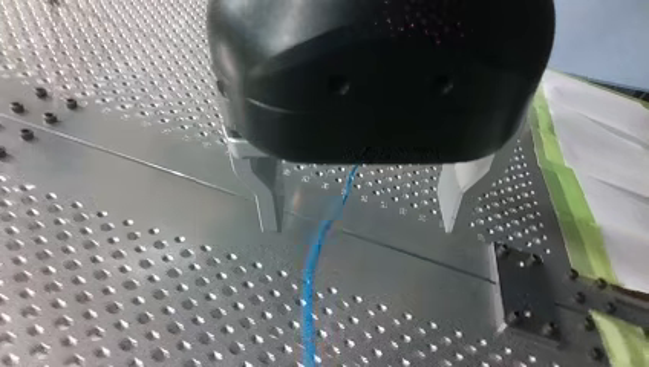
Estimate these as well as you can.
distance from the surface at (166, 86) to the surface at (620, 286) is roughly 50.4 centimeters
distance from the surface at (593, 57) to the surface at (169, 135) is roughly 97.4 centimeters
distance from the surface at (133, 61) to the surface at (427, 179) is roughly 35.2 centimeters
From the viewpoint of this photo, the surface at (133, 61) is 52.3 centimeters away.
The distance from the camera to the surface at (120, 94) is 46.8 centimeters.
